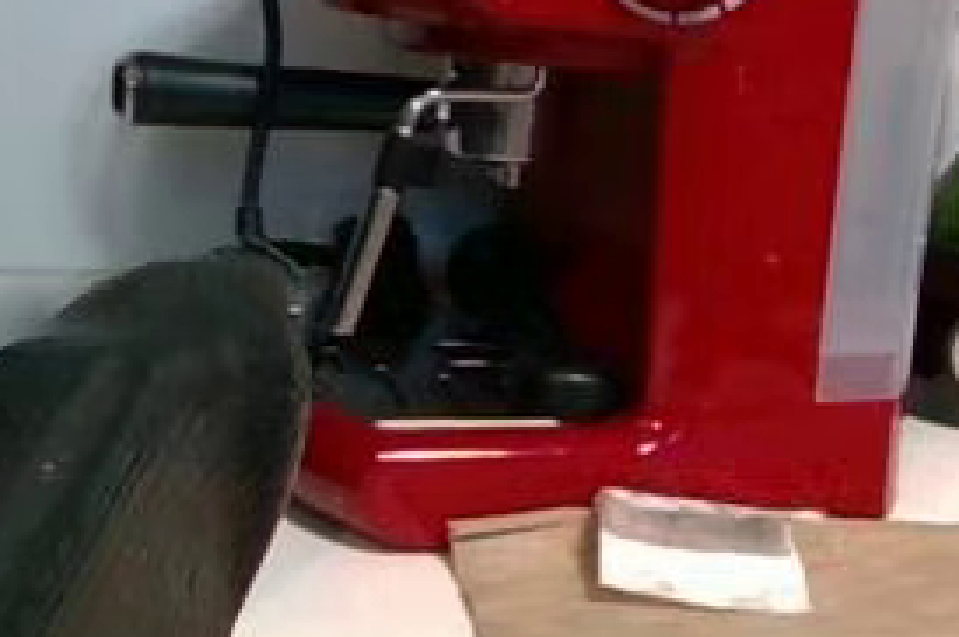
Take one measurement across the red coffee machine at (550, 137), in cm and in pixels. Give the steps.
Real size: about 26.3 cm
Edge pixels: (242, 93), (924, 192)
Size in the image = sqrt((924 - 242)^2 + (192 - 93)^2) = 689 px
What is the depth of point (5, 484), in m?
0.07
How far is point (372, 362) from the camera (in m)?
0.55
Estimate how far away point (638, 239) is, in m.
0.53
